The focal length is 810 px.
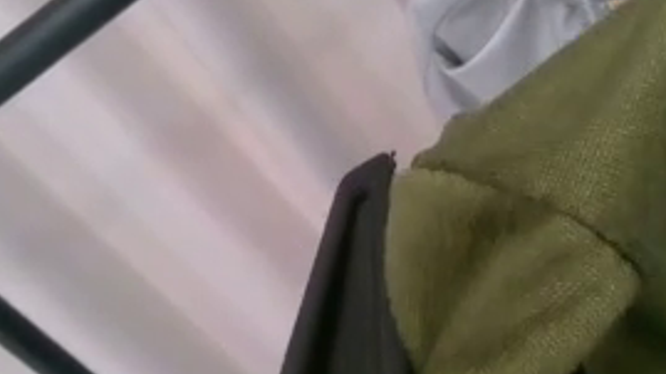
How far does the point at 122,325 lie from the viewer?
3.895ft

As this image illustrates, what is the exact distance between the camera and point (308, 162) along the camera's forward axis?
1.159 meters

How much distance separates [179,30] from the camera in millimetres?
1018

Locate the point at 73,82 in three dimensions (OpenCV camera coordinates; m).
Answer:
(-0.324, -0.129, 1.000)

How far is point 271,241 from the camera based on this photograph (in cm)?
120.5

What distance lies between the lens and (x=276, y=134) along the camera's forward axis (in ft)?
3.696

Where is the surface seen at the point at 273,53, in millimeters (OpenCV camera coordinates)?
(-80, -176, 1069)

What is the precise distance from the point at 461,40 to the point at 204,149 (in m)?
0.578

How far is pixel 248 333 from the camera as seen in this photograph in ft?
4.155

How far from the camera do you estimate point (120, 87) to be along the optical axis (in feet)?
3.363

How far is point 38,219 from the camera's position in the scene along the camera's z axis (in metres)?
1.068

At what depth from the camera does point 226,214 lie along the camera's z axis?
1.161 metres

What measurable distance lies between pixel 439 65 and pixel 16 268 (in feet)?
2.398

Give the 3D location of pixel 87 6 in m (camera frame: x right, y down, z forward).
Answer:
(-0.116, -0.085, 0.381)
